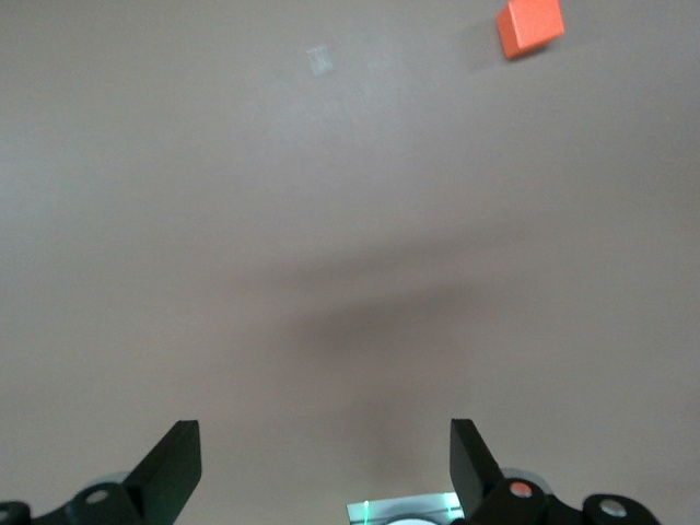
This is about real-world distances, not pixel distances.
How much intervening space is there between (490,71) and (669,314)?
0.399m

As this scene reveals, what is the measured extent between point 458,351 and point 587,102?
0.353 meters

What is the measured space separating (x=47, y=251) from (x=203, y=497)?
0.436 meters

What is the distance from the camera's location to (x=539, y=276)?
0.557 m

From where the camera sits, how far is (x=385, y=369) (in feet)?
1.963

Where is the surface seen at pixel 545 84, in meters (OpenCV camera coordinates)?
(0.229, -0.218, 0.502)

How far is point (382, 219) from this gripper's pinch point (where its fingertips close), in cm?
40.7

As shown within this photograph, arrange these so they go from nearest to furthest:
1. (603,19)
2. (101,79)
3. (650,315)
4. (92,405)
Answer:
(603,19) → (101,79) → (650,315) → (92,405)

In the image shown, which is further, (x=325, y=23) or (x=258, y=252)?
(x=258, y=252)

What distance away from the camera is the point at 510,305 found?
56.9 cm

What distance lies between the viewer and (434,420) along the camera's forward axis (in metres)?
0.614

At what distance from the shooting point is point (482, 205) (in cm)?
53.9

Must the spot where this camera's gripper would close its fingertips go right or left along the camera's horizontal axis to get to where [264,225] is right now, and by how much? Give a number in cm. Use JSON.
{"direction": "left", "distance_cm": 10.7}

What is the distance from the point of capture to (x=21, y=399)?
0.636 metres

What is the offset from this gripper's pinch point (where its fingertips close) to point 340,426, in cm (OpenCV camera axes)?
(-0.9, 17.2, 45.9)

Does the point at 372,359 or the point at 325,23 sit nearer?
the point at 325,23

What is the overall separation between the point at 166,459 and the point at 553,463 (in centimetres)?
65.3

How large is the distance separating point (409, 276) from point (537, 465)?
0.350 meters

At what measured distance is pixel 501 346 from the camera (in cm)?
58.3

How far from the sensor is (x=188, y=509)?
67.0cm

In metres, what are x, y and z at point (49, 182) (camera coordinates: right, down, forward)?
(-0.402, -0.113, 0.555)

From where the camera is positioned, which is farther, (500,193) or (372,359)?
(372,359)

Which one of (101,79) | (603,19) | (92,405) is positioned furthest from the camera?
(92,405)

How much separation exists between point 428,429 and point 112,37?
66.3 cm

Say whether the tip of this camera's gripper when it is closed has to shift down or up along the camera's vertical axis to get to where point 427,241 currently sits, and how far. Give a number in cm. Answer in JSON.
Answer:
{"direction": "up", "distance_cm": 9.6}

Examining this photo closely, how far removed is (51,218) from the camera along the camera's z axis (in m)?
0.567

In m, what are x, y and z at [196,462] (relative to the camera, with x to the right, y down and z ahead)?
(-0.055, 0.069, 0.148)
